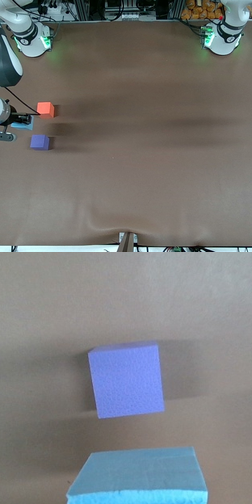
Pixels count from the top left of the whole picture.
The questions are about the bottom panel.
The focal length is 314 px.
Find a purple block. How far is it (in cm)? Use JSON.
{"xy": [127, 380], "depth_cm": 26.7}
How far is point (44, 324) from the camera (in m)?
0.311
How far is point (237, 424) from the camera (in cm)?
35.4
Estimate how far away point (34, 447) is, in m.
0.351
